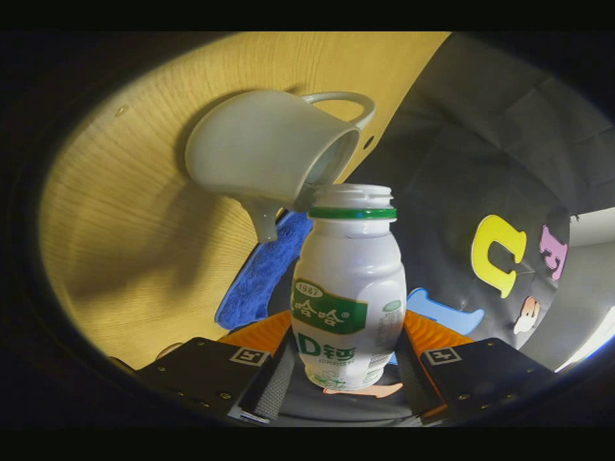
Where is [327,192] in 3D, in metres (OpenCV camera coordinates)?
(0.009, -0.019, 0.085)

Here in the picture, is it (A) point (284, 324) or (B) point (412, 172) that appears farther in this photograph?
(B) point (412, 172)

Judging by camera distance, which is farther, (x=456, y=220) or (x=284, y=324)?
(x=456, y=220)

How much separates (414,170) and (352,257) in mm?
637

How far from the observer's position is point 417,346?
0.07 meters

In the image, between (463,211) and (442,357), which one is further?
(463,211)

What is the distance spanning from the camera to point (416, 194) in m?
0.55

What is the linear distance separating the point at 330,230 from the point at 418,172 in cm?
63.3

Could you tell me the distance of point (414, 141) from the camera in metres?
0.55

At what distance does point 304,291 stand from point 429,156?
2.290 ft

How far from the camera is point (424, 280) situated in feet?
1.70

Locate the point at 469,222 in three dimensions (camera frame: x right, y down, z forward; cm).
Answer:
(53.2, -4.4, 48.1)

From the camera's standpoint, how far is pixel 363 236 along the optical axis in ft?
0.26

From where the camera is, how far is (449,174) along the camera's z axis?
1.676ft

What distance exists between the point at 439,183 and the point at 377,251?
0.63 m

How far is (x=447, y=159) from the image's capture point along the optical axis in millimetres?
509

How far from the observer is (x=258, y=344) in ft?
0.28

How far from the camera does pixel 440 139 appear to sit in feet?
1.67

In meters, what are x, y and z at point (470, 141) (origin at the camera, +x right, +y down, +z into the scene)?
(0.600, -0.420, 0.453)

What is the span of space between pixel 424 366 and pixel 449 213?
0.63 metres

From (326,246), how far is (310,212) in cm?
1.9

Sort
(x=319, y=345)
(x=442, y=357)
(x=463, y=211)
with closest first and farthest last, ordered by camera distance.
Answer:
(x=442, y=357)
(x=319, y=345)
(x=463, y=211)

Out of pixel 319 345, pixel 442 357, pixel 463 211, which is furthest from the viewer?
pixel 463 211
